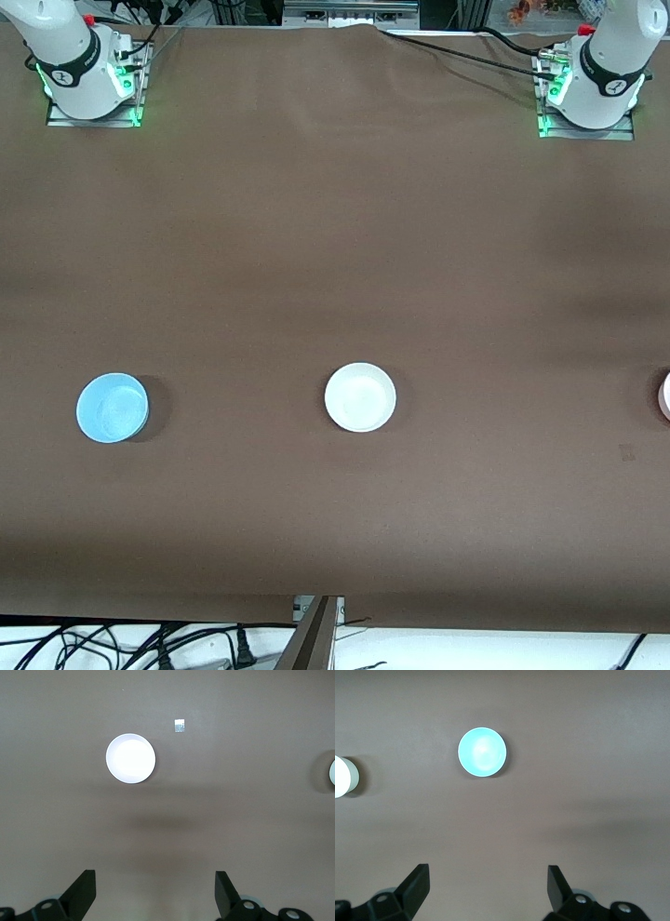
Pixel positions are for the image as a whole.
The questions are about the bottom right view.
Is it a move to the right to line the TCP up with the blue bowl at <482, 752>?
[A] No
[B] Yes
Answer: [A] No
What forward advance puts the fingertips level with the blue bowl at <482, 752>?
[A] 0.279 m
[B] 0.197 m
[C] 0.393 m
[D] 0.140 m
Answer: [C] 0.393 m
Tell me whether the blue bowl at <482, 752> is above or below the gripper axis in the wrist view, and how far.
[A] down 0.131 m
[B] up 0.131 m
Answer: [B] up 0.131 m
